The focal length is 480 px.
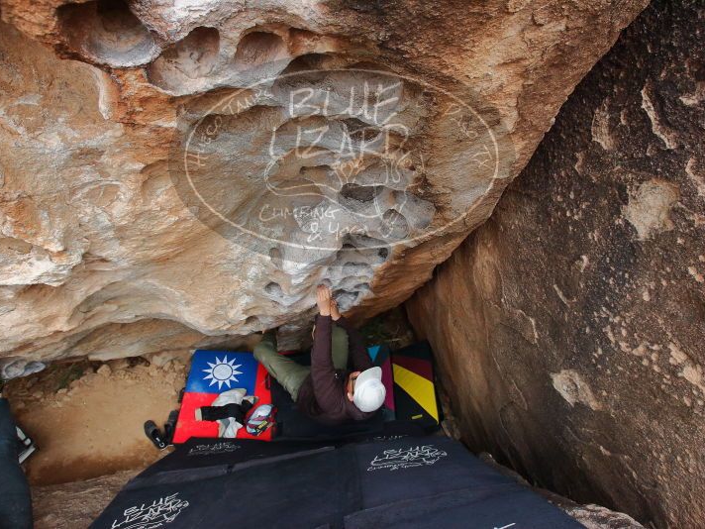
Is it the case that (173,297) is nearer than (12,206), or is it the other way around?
(12,206)

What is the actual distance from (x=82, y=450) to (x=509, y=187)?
2.88 metres

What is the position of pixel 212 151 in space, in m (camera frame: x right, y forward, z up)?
(-0.42, 1.43, 0.34)

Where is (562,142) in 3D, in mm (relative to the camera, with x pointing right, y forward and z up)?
(671, 1540, 390)

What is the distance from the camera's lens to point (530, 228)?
179 cm

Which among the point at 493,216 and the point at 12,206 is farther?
the point at 493,216

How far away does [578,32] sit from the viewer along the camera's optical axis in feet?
3.71

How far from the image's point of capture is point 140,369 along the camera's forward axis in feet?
10.6

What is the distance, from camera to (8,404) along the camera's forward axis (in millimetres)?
2544

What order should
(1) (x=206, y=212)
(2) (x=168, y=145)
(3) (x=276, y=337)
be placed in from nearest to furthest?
1. (2) (x=168, y=145)
2. (1) (x=206, y=212)
3. (3) (x=276, y=337)

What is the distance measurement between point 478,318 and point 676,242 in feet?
3.79

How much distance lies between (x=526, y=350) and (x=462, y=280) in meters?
0.51

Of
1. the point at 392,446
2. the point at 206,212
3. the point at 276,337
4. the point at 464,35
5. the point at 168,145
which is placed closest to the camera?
the point at 464,35

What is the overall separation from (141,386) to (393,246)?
212 centimetres

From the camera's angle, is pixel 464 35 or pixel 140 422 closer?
pixel 464 35

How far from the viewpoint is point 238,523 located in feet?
5.32

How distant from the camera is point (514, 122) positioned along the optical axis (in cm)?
136

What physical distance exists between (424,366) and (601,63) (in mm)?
2220

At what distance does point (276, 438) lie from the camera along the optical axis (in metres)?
2.64

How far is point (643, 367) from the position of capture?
1.51 metres

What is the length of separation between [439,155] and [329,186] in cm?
46

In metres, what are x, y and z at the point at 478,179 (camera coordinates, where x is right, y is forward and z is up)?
(0.43, 1.64, 0.29)

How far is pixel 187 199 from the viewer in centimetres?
162
